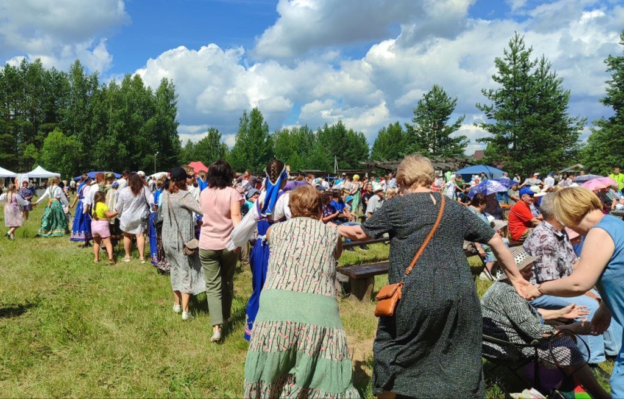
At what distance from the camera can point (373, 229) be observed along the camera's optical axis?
2.61 m

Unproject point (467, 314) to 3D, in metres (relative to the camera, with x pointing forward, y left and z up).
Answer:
(2.47, -0.93, -0.69)

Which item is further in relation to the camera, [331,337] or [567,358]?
[567,358]

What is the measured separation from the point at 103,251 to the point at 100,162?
45285 mm

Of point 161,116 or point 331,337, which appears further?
point 161,116

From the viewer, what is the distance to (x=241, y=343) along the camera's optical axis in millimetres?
4289

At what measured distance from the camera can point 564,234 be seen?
4012 millimetres

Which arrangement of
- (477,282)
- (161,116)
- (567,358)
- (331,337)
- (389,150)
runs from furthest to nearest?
(389,150), (161,116), (477,282), (567,358), (331,337)

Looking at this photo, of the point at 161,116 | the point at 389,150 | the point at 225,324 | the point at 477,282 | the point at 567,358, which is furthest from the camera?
the point at 389,150

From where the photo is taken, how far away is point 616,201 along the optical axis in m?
11.9

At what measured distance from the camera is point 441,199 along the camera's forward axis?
8.45 feet

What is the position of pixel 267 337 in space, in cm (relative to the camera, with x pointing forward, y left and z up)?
(233, 25, -78)

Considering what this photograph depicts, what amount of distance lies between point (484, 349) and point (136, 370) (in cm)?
309

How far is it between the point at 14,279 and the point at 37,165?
1961 inches

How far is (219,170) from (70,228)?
10.9m

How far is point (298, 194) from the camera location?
8.87 ft

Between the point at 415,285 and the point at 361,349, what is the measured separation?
2219mm

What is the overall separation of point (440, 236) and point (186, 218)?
351 centimetres

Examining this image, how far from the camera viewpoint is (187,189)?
525cm

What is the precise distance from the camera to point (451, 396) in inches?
97.2

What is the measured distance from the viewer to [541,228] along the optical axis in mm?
3998

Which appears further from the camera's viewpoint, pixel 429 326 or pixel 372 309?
pixel 372 309

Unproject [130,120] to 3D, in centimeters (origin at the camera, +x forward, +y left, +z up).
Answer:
(5262, 2319, 1010)
